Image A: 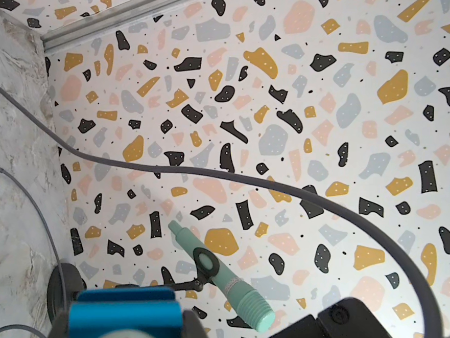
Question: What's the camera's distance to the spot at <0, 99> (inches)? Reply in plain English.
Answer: From where the picture was taken, the spot at <0, 99> is about 19.5 inches away.

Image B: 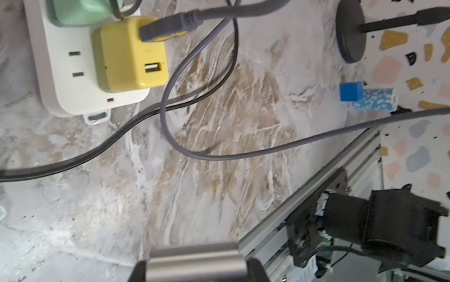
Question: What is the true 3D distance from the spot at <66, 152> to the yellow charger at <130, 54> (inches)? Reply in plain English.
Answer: The spot at <66, 152> and the yellow charger at <130, 54> sit about 3.7 inches from each other.

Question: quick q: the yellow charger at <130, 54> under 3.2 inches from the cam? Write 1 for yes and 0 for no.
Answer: 0

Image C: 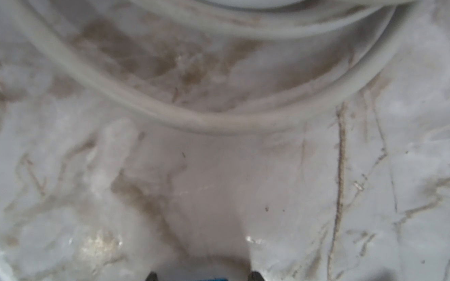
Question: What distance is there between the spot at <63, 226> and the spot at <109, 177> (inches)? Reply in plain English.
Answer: The distance of the spot at <63, 226> from the spot at <109, 177> is about 1.1 inches.

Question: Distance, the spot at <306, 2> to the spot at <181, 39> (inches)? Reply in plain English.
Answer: The distance separating the spot at <306, 2> and the spot at <181, 39> is roughly 1.6 inches.

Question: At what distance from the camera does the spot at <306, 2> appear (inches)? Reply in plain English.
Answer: The spot at <306, 2> has a depth from the camera of 3.1 inches.

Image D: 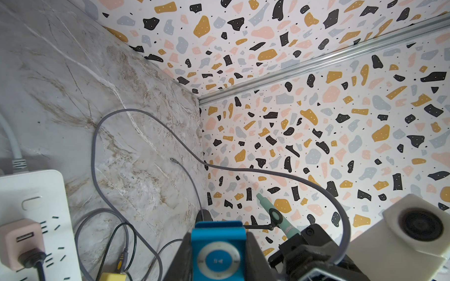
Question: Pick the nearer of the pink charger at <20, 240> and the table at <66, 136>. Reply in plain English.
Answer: For the pink charger at <20, 240> versus the table at <66, 136>, closer to the camera is the pink charger.

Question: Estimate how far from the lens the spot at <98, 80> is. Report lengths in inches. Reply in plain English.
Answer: The spot at <98, 80> appears at a camera distance of 13.5 inches.

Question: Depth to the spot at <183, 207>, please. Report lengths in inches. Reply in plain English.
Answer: The image puts the spot at <183, 207> at a depth of 21.4 inches.

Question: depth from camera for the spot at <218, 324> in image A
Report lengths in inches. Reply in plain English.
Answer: The estimated depth of the spot at <218, 324> in image A from the camera is 29.5 inches.

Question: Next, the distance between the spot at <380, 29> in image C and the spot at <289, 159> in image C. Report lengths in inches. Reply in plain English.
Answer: The spot at <380, 29> in image C and the spot at <289, 159> in image C sit about 2.2 inches from each other.

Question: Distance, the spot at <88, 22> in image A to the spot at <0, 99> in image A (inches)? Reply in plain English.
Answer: From the spot at <88, 22> in image A to the spot at <0, 99> in image A it is 11.4 inches.

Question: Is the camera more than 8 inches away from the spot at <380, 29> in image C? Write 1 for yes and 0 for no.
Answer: 0

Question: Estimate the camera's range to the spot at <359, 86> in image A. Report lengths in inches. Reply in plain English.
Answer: From the look of it, the spot at <359, 86> in image A is 29.1 inches from the camera.

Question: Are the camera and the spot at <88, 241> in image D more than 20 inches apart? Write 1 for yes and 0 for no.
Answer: 0

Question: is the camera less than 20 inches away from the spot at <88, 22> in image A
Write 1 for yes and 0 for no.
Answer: 0

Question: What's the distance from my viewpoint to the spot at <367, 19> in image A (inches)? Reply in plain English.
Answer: Relative to the camera, the spot at <367, 19> in image A sits at a depth of 28.7 inches.

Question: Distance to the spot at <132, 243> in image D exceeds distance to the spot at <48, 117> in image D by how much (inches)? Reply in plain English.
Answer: The spot at <132, 243> in image D sits deeper in the scene than the spot at <48, 117> in image D, by 3.8 inches.

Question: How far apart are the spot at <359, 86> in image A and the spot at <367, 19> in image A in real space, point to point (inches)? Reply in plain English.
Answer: Between the spot at <359, 86> in image A and the spot at <367, 19> in image A, the distance is 4.6 inches.

